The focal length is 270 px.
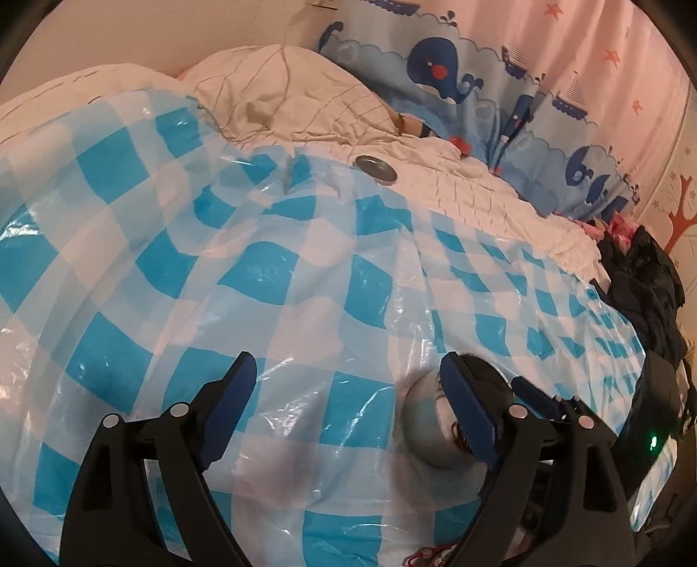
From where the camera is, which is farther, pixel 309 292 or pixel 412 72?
pixel 412 72

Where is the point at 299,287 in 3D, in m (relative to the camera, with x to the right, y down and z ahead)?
(-0.037, 0.002, 0.212)

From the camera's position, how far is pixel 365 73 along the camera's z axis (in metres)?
0.699

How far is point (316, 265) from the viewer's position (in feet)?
0.749

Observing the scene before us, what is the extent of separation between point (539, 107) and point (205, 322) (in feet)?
3.692

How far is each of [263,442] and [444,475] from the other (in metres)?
0.154

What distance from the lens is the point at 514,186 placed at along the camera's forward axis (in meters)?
0.827

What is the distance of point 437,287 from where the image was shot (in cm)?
31.8

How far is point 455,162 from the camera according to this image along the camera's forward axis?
71.6cm

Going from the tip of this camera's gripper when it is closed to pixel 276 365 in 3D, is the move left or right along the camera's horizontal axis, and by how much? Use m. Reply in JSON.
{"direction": "left", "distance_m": 0.042}

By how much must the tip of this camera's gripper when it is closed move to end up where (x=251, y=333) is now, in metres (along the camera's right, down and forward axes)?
(-0.063, -0.002, 0.038)

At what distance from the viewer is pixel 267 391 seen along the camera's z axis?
0.149 metres

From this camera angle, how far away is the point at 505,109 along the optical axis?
68.7cm

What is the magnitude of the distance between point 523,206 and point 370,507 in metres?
0.911

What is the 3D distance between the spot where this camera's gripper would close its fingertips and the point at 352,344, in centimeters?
7.3

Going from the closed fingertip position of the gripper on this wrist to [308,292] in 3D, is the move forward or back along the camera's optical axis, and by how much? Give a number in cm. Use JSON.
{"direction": "forward", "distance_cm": 7.4}

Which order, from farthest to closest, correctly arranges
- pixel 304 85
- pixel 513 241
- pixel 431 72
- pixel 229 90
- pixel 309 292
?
pixel 431 72 > pixel 304 85 > pixel 513 241 > pixel 229 90 > pixel 309 292

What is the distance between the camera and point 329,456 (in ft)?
0.522

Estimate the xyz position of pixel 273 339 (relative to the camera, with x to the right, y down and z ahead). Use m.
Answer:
(-0.047, 0.035, 0.166)

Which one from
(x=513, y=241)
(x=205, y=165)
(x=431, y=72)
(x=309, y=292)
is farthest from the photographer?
(x=431, y=72)

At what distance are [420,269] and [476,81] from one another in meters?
0.852

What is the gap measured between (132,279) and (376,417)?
220 mm

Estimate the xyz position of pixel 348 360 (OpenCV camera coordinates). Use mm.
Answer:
(2, 56, 194)

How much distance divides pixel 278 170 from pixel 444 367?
35.4 cm

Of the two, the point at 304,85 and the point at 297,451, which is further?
the point at 304,85

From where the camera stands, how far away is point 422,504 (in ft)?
0.503

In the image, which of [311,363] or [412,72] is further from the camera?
[412,72]
